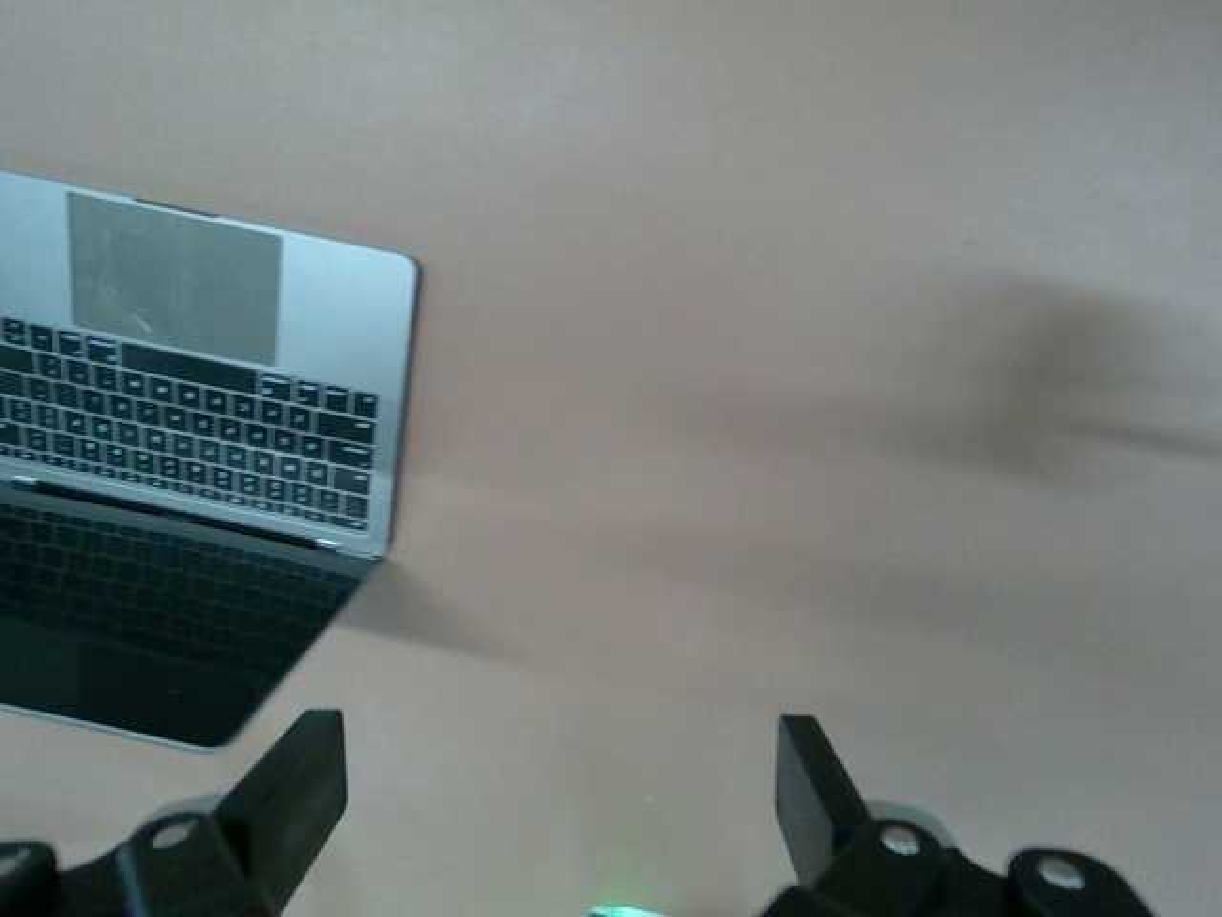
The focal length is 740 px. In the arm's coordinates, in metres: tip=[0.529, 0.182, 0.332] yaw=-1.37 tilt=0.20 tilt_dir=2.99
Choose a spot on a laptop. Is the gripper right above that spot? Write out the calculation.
Laptop: at (205, 363)
Going straight down, the gripper lands at: (628, 400)
Error right in the picture ≈ -0.279 m
Error up in the picture ≈ 0.027 m
Picture right, in the arm's axes = (cos(yaw), sin(yaw)) = (cos(-1.37), sin(-1.37)) = (0.199, -0.980)
Picture up, in the arm's axes = (-sin(yaw), cos(yaw)) = (0.980, 0.199)
Move = error right × picture right + error up × picture up = -0.279 × (0.199, -0.980) + 0.027 × (0.980, 0.199) = (-0.029, 0.279) m
Target = tip + move = (0.529, 0.182) + (-0.029, 0.279) = (0.500, 0.461) m
Length of the move = √((-0.029)² + 0.279²) = 0.281 m
Lined up (within 0.02 m)? 0.281 ≥ 0.02, so no
